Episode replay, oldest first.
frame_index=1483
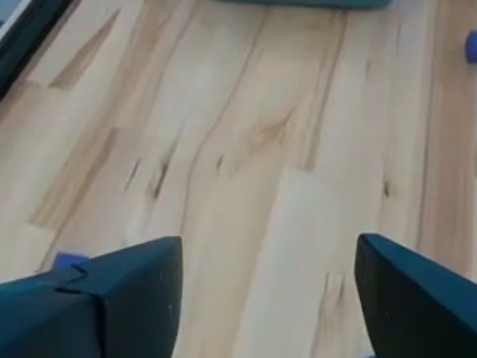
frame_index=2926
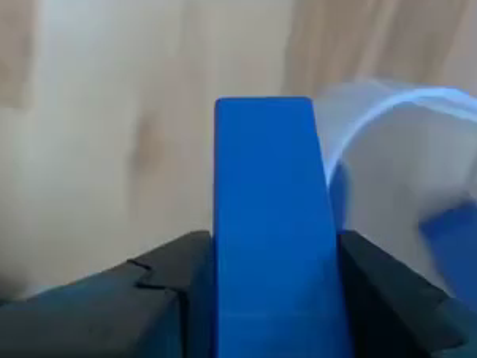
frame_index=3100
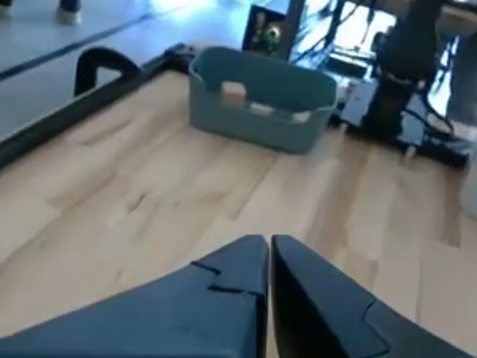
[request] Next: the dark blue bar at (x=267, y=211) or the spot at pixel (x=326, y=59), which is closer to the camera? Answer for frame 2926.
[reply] the dark blue bar at (x=267, y=211)
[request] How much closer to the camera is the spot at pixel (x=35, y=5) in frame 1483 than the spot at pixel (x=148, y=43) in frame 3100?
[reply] 288.5 cm
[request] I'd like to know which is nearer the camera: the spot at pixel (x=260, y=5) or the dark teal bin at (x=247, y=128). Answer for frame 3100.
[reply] the dark teal bin at (x=247, y=128)
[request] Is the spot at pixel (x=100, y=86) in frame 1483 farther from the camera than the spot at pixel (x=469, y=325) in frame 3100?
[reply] nope
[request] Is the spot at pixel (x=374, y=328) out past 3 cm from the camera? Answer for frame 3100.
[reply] yep
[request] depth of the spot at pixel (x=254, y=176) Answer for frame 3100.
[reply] 64.0 cm
